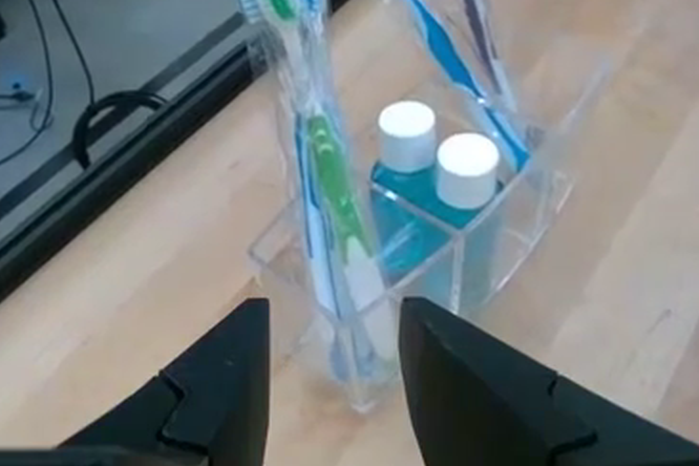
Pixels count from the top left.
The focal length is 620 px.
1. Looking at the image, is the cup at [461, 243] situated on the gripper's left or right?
right
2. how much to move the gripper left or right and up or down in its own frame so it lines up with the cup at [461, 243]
right: 6.0 cm and down: 3.6 cm
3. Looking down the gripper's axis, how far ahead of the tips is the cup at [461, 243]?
around 11.9 cm
